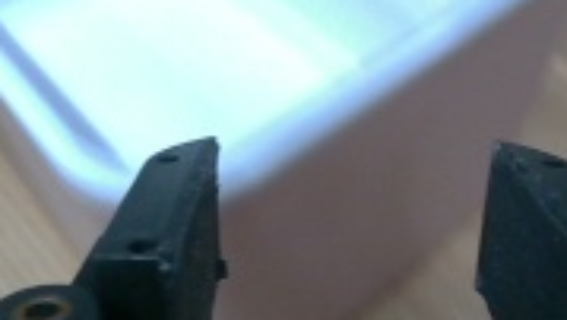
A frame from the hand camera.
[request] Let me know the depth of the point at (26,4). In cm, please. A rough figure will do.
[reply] 30 centimeters
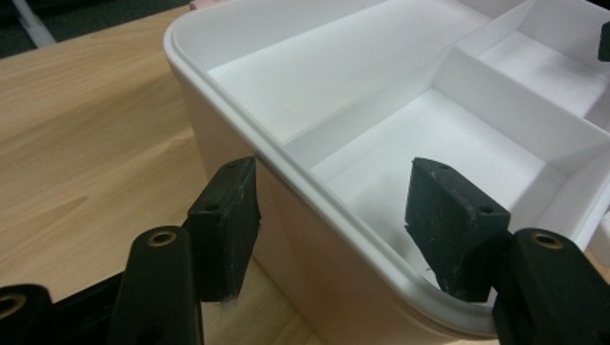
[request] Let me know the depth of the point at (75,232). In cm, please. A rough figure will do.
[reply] 20 centimeters
